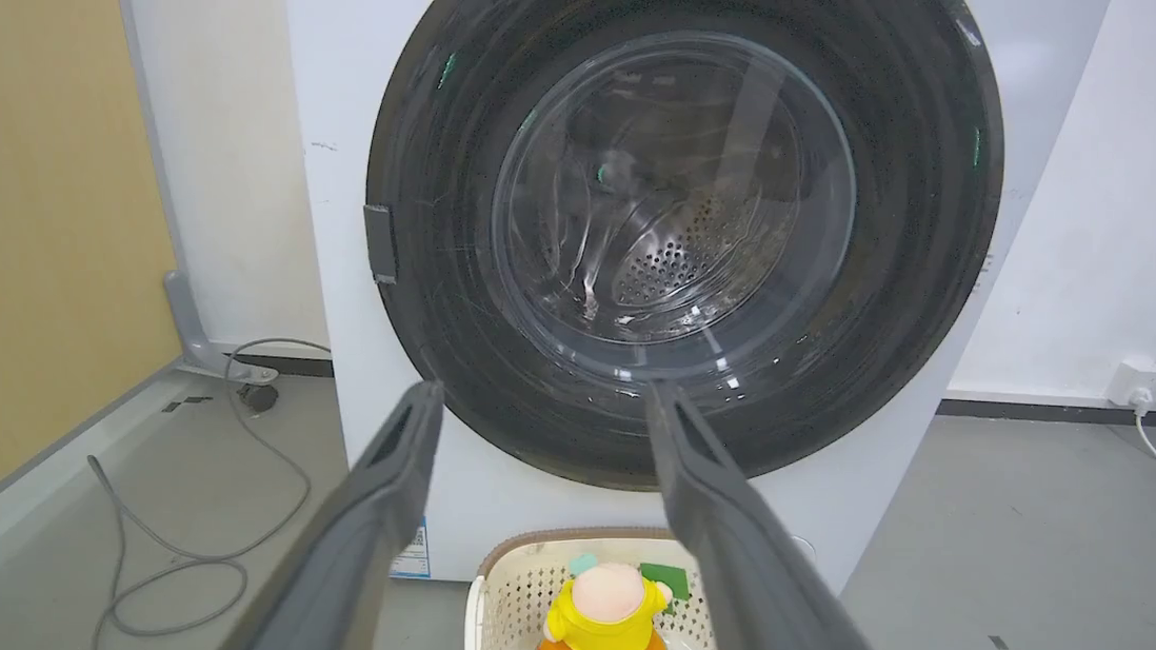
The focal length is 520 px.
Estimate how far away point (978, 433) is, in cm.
106.3
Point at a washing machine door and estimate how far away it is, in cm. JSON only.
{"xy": [917, 317], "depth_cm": 42.6}
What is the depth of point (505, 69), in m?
0.36
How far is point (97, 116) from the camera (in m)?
0.77
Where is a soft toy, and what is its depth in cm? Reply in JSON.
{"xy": [606, 633], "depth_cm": 51.1}
